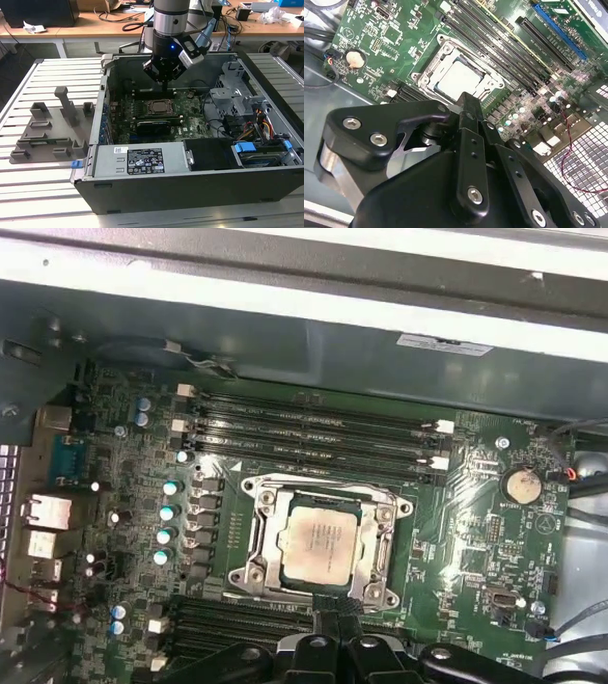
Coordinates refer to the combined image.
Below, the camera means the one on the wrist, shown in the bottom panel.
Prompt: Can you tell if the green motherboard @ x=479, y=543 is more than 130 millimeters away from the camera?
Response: yes

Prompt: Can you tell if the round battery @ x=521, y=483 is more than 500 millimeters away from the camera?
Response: no

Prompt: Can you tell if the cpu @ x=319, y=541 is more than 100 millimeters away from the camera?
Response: yes

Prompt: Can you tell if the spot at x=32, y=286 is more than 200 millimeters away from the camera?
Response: no

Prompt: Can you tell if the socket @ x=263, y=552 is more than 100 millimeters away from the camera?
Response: yes

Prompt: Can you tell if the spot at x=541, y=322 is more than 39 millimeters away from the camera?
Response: yes

